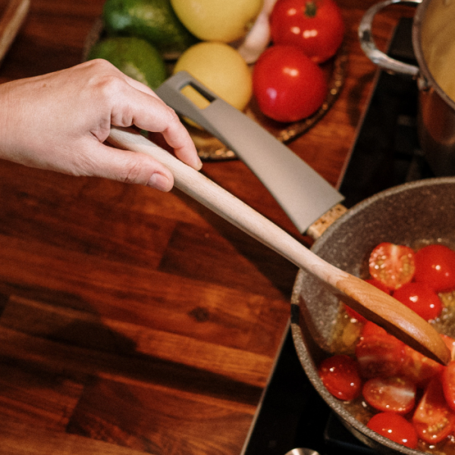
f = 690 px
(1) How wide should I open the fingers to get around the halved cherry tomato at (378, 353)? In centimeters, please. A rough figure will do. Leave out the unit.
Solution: 3
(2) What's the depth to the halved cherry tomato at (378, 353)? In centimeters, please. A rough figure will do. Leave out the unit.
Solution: 48
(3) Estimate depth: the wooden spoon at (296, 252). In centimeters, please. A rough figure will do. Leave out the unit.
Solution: 44
